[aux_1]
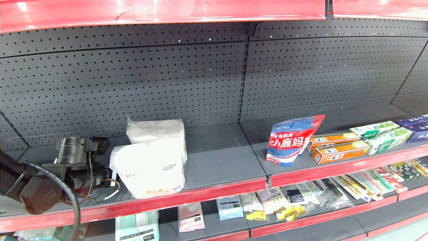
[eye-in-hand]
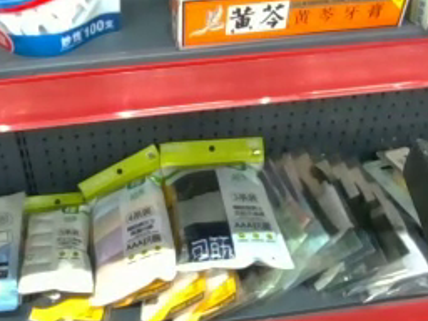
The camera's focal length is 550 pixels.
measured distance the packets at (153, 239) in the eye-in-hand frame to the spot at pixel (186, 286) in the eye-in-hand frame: 75 mm
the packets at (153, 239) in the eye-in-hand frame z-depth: 719 mm
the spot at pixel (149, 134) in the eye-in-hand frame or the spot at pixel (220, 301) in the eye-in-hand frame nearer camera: The spot at pixel (220, 301) in the eye-in-hand frame
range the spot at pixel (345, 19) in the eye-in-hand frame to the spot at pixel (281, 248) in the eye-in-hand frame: 338 mm
